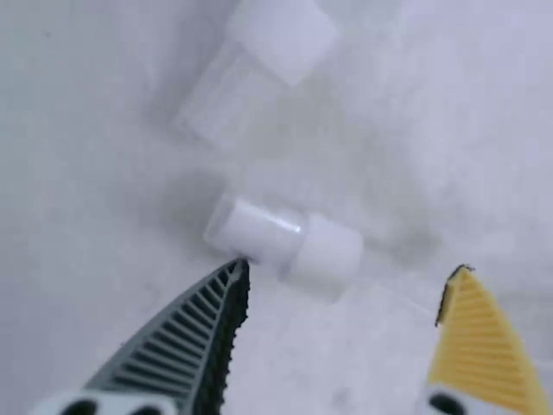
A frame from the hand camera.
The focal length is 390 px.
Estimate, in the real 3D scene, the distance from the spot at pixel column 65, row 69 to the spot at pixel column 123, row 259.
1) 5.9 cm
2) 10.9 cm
1
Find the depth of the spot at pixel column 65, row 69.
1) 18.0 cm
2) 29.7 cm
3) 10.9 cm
3
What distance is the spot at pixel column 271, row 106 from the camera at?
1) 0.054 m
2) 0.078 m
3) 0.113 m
3
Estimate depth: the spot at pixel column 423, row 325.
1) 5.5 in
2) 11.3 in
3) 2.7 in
1
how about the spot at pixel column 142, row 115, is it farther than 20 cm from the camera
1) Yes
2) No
2
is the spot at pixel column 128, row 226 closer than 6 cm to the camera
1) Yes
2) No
2
